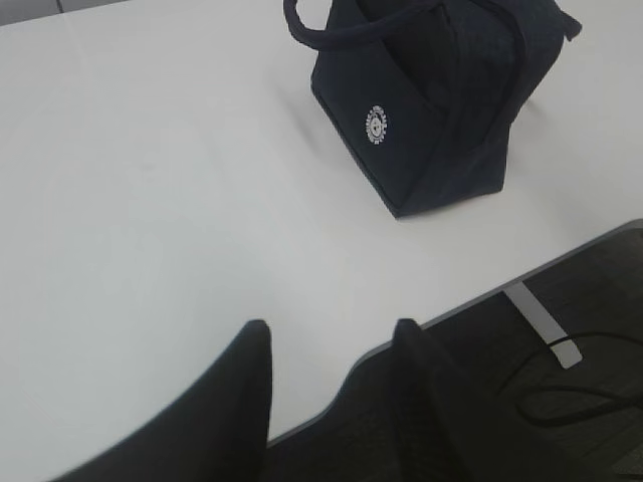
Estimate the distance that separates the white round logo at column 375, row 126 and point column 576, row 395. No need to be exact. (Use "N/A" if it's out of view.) roughly 1.01 m
